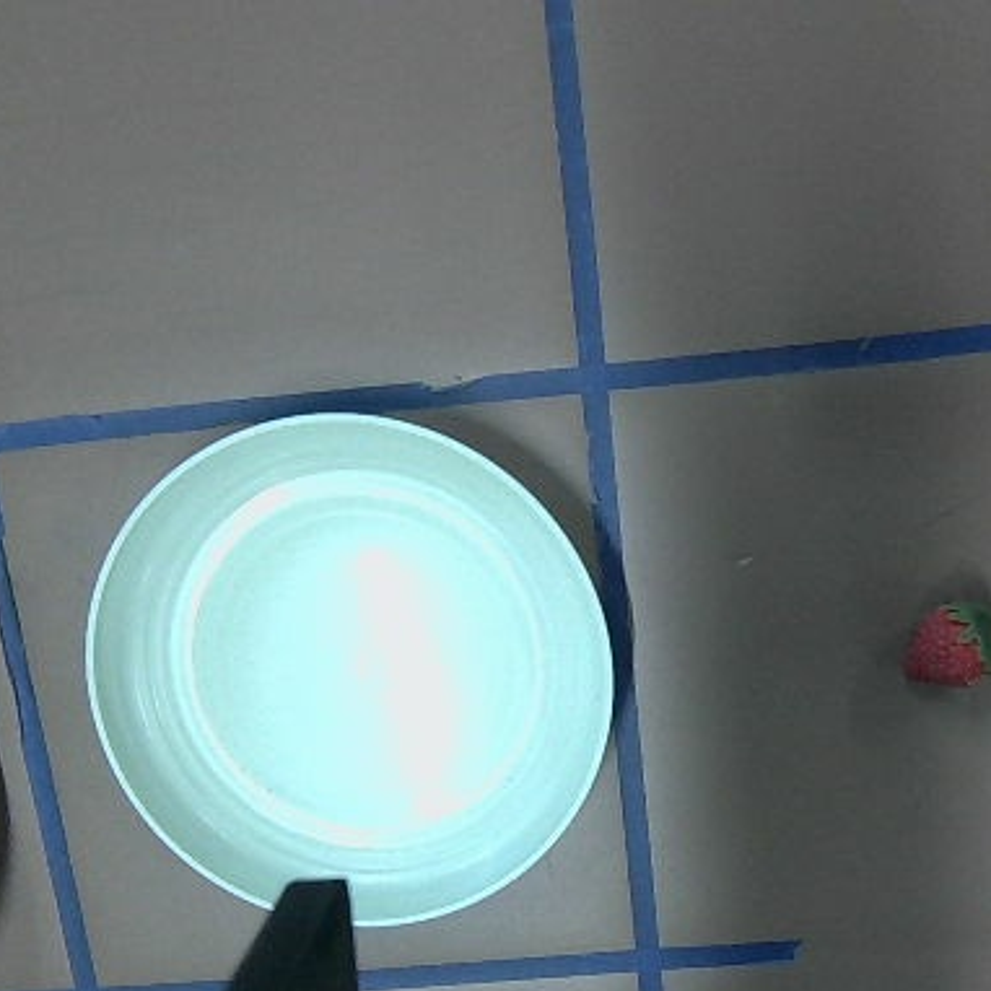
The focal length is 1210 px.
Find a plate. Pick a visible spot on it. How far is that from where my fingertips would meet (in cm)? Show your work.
Where the fingertips would meet: at (714, 912), depth ≈ 15.9 cm
Plate: at (351, 660), depth ≈ 46.4 cm
Ahead = object depth - fingertip depth = 46.4 - 15.9 = 30.5 cm
Right of the fingertips ≈ -11.7 cm
Down from the fingertips ≈ -2.2 cm
Total distance = √(ahead² + right² + down²) = √(30.5² + (-11.7)² + (-2.2)²) = 32.7 cm
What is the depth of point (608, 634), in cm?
44.1
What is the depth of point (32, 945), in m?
0.504
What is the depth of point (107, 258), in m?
0.437
